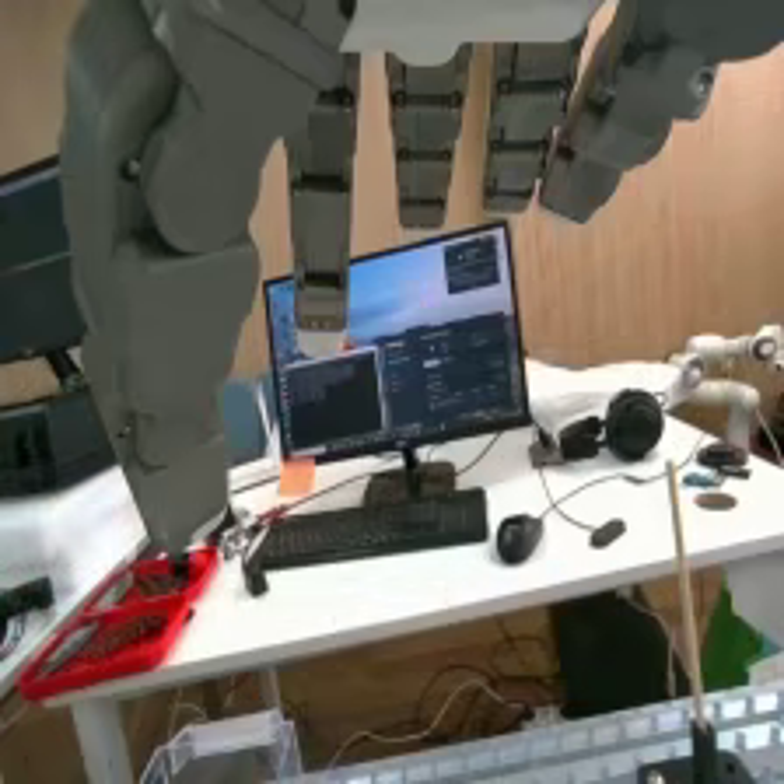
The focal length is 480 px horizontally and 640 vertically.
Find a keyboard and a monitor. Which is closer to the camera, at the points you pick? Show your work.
Keyboard: at (460, 519), depth ≈ 85.3 cm
Monitor: at (432, 351), depth ≈ 101.5 cm
Compare the depths: 85.3 < 101.5
Closer: keyboard
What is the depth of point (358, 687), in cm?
174.1
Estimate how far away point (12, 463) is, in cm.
101.9
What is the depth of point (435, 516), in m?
0.88
